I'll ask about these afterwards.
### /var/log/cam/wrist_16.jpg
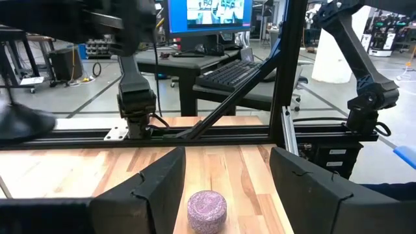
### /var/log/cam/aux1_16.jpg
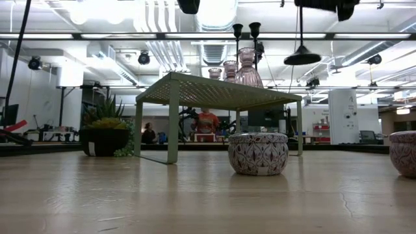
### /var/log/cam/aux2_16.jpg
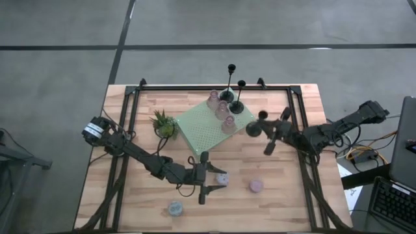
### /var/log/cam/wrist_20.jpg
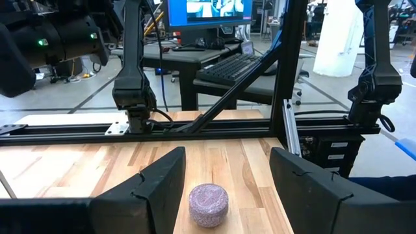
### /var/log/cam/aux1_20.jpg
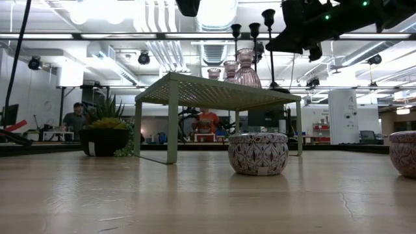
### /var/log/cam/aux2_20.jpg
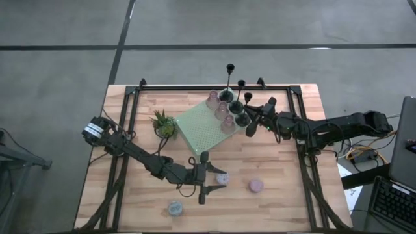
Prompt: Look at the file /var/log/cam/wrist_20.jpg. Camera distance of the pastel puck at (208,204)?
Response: 0.31 m

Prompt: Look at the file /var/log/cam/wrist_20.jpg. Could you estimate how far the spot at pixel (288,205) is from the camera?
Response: 0.09 m

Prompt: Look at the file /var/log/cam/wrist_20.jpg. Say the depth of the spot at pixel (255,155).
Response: 0.48 m

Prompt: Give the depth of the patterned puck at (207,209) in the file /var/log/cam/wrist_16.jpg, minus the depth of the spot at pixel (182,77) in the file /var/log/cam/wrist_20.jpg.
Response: -0.51 m

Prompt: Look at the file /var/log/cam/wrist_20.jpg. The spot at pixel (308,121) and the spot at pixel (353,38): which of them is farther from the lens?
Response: the spot at pixel (353,38)

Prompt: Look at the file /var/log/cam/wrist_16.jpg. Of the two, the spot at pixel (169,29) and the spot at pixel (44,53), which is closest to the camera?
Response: the spot at pixel (169,29)

